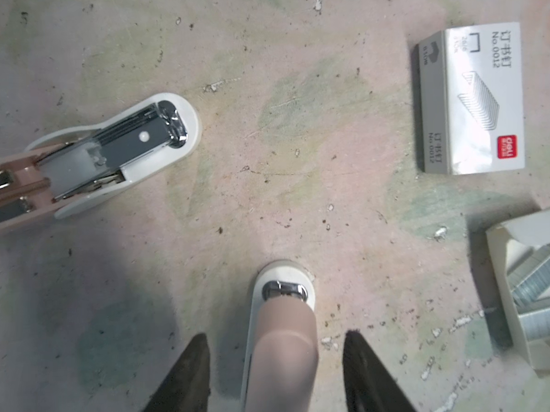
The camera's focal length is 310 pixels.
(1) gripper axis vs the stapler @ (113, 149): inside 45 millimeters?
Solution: No.
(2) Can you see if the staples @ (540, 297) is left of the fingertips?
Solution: No.
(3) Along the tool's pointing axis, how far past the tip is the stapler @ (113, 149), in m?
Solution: 0.059 meters.
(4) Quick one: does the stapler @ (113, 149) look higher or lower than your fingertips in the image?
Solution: Higher.
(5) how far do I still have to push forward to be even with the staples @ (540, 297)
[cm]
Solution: 3.6 centimeters.
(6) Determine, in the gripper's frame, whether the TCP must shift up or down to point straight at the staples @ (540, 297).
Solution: Down.
